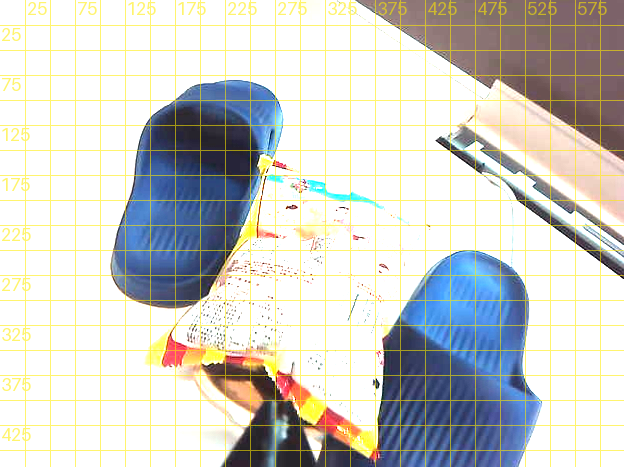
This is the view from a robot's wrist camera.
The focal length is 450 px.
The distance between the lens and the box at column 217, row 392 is 0.27m.
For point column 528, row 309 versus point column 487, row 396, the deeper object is point column 528, row 309.
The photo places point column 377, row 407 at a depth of 0.25m.
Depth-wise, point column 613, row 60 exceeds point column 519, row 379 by 0.15m.
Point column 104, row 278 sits 0.36m from the camera.
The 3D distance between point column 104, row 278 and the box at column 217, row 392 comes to 0.15m.
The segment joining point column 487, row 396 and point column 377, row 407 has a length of 0.07m.
